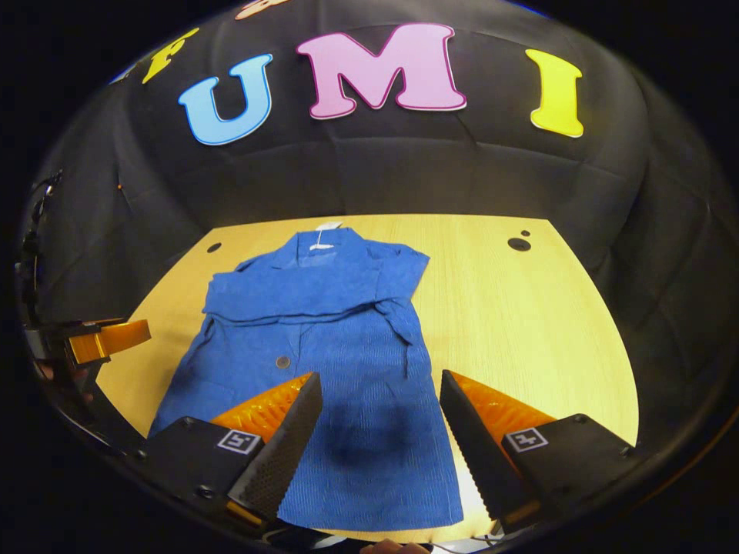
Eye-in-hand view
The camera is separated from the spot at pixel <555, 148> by 40 cm.
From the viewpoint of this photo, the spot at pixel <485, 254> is 49 cm away.
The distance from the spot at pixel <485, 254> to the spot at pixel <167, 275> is 92 cm.
